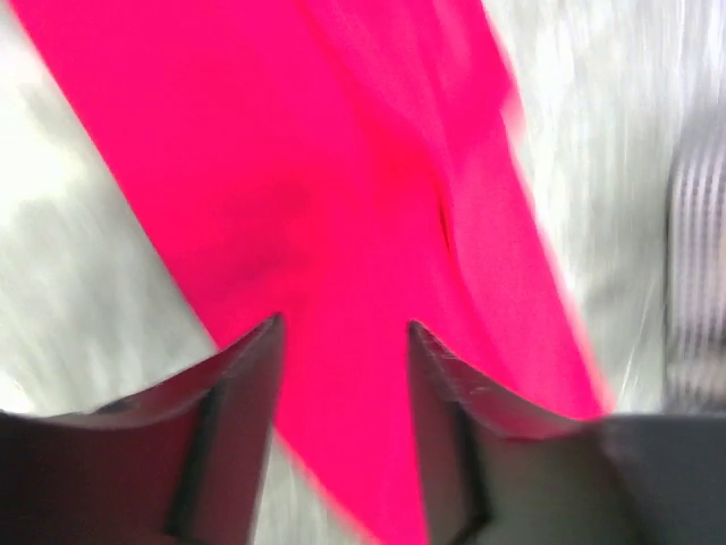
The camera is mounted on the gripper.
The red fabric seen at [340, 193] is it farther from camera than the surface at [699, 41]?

nope

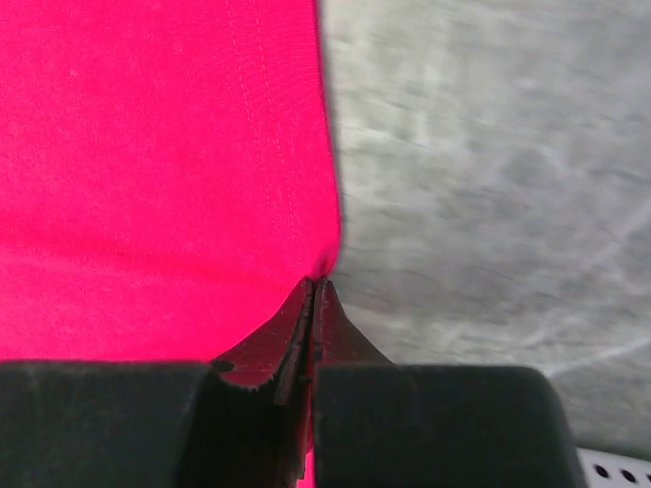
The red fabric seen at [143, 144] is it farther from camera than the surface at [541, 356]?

nope

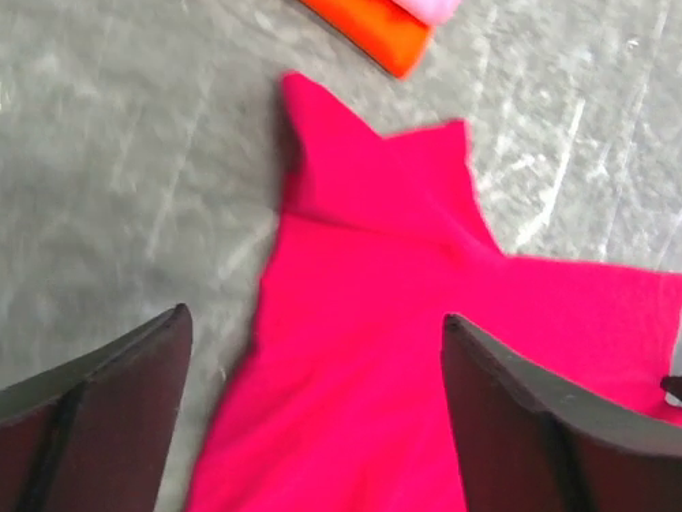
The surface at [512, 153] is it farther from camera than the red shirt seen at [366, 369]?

yep

